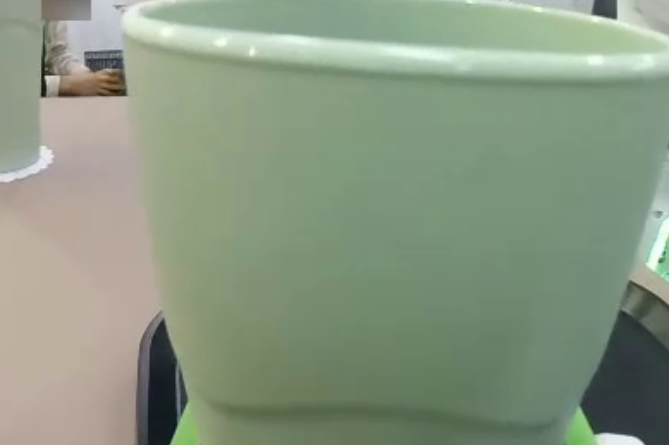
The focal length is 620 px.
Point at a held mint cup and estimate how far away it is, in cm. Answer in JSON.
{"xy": [396, 284], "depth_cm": 6.3}
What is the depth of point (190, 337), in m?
0.077
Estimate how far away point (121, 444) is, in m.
0.198
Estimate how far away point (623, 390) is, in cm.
25.6
